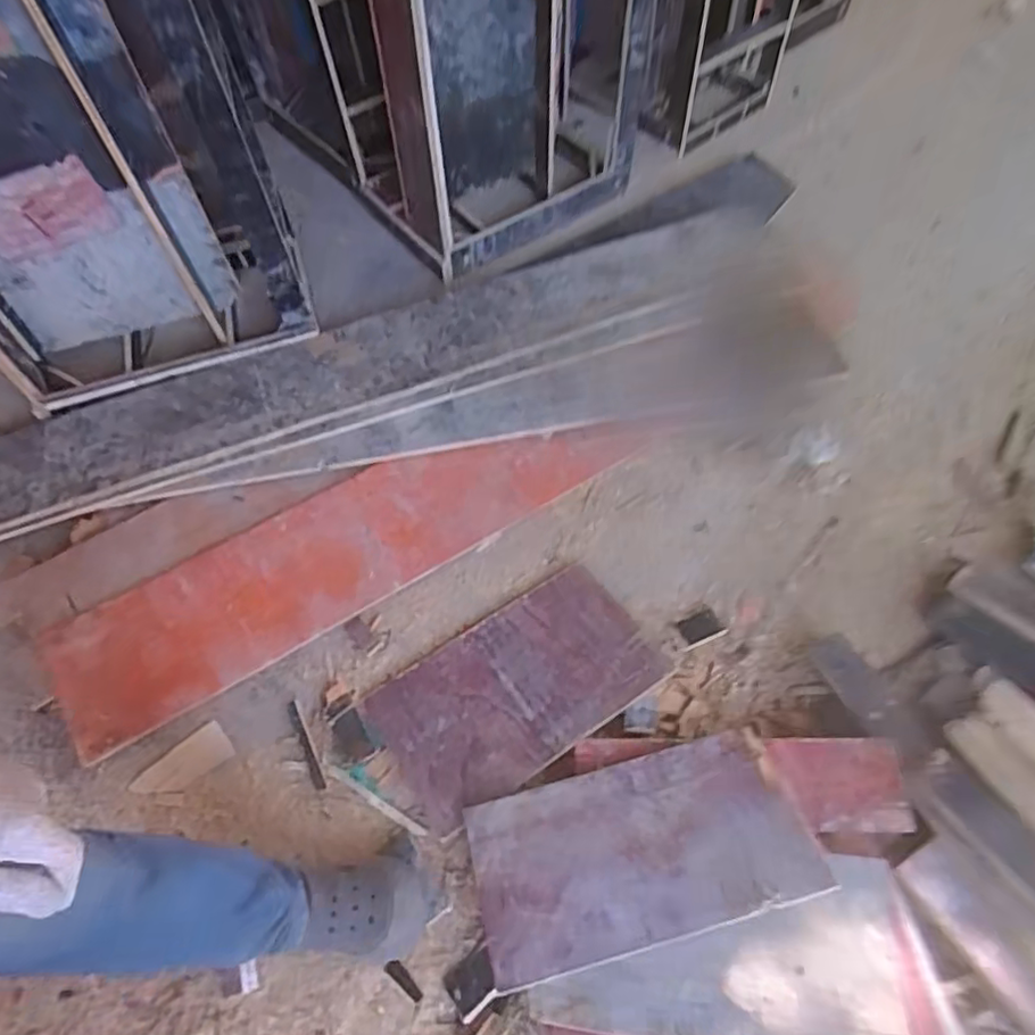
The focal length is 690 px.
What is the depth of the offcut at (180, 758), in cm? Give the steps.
Opposite edges: (131, 791), (222, 728)
Physical size: about 17.5 cm
Size in pixels = sqrt((222 - 131)^2 + (791 - 728)^2) = 111 px
Distance = focal length * physical size / size in pixels = 690 * 17.5 / 111 = 108.8 cm
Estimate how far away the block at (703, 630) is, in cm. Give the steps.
Opposite edges: (679, 637), (719, 618)
Physical size: about 7.4 cm
Size in pixels = sqrt((719 - 679)^2 + (637 - 618)^2) = 44 px
Distance = focal length * physical size / size in pixels = 690 * 7.4 / 44 = 116.0 cm
